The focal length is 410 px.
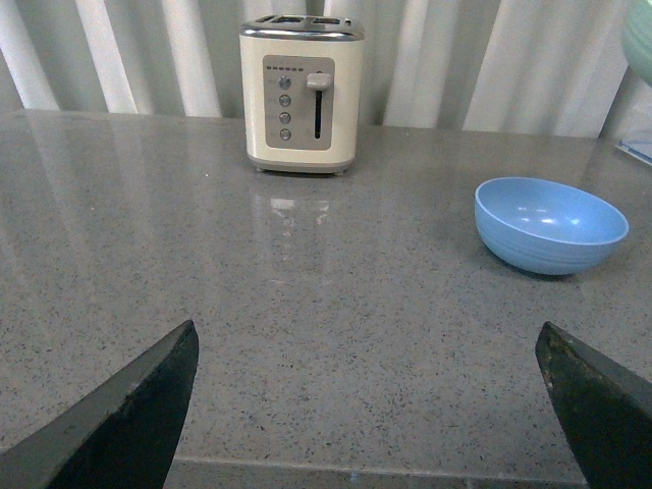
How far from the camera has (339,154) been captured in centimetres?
53.0

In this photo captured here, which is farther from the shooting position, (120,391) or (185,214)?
(185,214)

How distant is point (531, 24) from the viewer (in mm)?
682

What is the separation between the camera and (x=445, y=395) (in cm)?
26.0

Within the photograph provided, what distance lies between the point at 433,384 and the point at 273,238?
0.726ft

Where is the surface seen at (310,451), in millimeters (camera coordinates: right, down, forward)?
(-9, 112, 225)

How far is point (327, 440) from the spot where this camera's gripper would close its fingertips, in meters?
0.156

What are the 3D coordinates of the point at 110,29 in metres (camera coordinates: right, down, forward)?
(-0.371, -0.382, 0.695)

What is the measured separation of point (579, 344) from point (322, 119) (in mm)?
452

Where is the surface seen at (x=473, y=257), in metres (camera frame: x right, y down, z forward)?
(0.147, 0.007, 0.403)

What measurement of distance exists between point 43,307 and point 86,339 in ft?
0.202

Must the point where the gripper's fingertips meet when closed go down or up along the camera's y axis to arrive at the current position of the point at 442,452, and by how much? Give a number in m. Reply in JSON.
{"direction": "down", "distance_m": 0.092}

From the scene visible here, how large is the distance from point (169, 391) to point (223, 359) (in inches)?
8.06

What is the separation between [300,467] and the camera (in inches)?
8.58

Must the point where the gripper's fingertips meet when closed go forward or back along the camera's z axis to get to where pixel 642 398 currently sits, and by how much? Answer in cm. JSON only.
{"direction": "back", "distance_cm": 2.9}

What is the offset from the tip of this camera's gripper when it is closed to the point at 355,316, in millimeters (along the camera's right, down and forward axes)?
(14, 31, 221)

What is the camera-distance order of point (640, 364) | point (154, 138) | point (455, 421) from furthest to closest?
point (154, 138)
point (640, 364)
point (455, 421)

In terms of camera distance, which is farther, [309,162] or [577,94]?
[577,94]

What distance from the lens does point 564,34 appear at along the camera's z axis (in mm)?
690

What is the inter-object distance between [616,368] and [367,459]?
0.563 feet

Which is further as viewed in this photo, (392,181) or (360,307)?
(392,181)

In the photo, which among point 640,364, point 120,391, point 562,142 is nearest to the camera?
point 120,391

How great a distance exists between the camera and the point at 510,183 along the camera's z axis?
0.431 m

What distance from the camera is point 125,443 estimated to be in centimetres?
7.0

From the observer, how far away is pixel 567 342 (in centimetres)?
9.0

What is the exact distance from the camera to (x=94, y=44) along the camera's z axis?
72.5cm

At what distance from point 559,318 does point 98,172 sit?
578 millimetres
